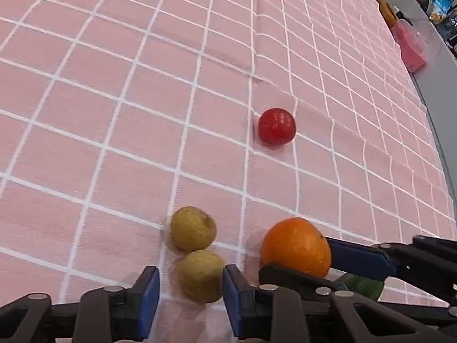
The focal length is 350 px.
**Any idea how far the tomato at [277, 126] is from the tablecloth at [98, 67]? Report lengths in cm.**
approx. 13.5 centimetres

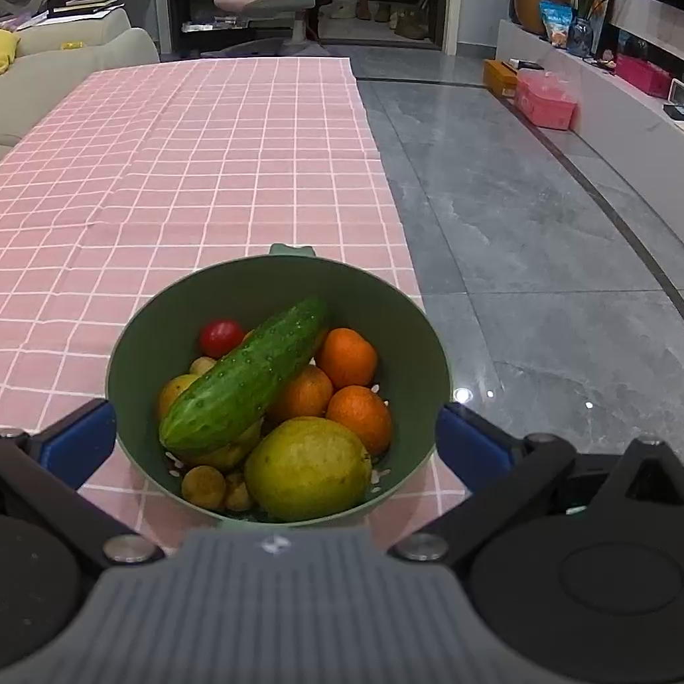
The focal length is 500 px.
**Any idea how far the green bowl at [152, 332] is from the cucumber at [245, 378]? Report lengths in cm.**
approx. 9.0 centimetres

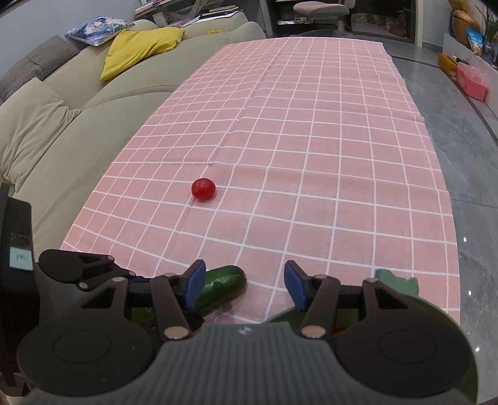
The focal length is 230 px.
**Any idea how far the tomato at [203, 188] is from the cucumber at [221, 290]? Report lengths in cm.**
approx. 13.7 centimetres

